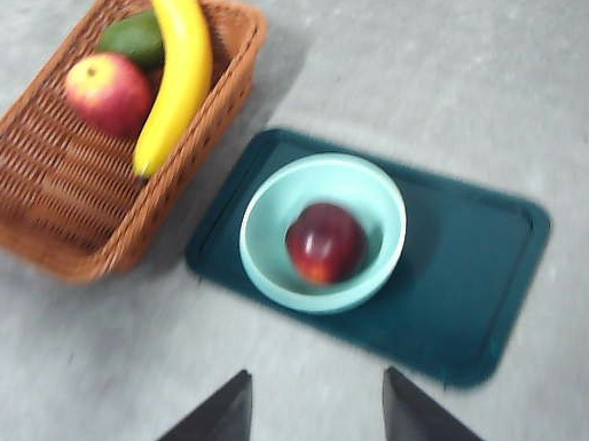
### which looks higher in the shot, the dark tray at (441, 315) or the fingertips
The dark tray at (441, 315)

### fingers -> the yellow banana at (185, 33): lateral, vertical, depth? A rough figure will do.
11 centimeters to the left, 9 centimeters up and 37 centimeters forward

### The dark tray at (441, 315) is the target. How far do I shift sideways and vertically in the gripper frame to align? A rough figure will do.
9 centimeters to the right and 10 centimeters down

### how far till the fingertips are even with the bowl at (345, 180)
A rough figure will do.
About 29 centimeters

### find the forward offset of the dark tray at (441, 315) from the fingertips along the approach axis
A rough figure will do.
About 24 centimeters

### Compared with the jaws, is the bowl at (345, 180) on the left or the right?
Right

